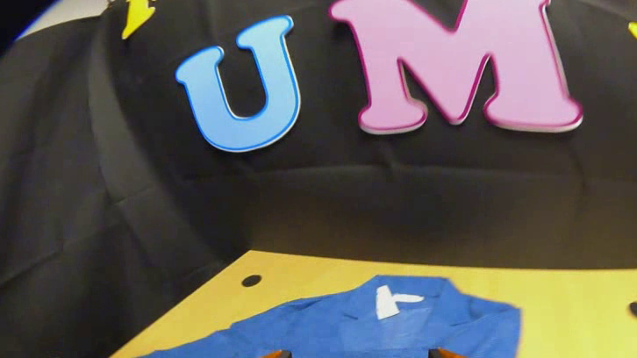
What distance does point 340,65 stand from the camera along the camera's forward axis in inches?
17.28

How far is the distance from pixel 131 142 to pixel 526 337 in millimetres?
1064

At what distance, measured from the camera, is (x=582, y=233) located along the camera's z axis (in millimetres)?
337

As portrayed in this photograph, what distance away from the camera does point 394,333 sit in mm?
360

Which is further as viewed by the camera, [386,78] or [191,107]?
[191,107]

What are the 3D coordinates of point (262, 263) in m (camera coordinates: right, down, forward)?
(-0.154, 0.251, 0.708)

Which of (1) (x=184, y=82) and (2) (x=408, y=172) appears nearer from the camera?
(2) (x=408, y=172)

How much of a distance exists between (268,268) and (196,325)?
25.9cm

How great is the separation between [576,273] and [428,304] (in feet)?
1.147

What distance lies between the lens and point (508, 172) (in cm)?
38.2

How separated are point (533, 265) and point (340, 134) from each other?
1.589ft

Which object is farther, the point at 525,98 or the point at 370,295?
the point at 370,295

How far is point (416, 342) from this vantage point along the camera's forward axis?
32.7 centimetres

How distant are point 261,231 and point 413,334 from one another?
493 millimetres

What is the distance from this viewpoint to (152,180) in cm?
76.5

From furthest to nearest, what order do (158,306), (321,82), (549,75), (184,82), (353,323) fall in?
(158,306) > (184,82) > (321,82) > (353,323) > (549,75)

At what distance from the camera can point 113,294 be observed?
675 mm

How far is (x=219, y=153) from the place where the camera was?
632mm

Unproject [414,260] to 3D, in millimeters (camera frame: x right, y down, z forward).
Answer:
(209, 195, 557)

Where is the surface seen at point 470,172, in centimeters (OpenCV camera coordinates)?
(24.8, -2.3, 41.6)

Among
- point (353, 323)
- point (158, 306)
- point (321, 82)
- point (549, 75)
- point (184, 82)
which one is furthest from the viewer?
point (158, 306)

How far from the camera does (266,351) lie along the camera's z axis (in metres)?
0.368

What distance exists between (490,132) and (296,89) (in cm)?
33.8
